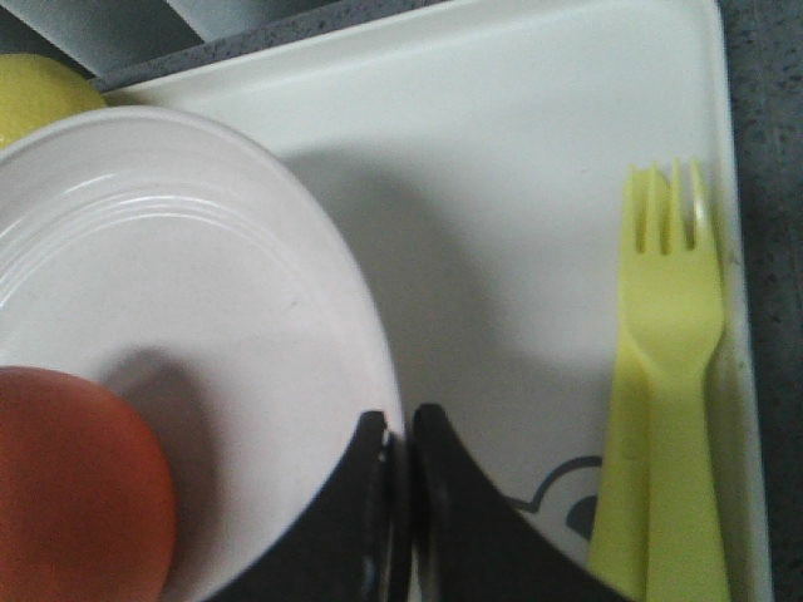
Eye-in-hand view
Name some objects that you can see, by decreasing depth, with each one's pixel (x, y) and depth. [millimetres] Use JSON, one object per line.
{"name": "yellow lemon", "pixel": [35, 90], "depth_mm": 236}
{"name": "white tray", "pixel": [472, 158], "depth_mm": 206}
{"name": "yellow plastic fork", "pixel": [671, 289], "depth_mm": 158}
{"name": "yellow plastic fork", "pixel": [619, 538], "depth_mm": 147}
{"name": "red tomato", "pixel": [88, 498], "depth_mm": 126}

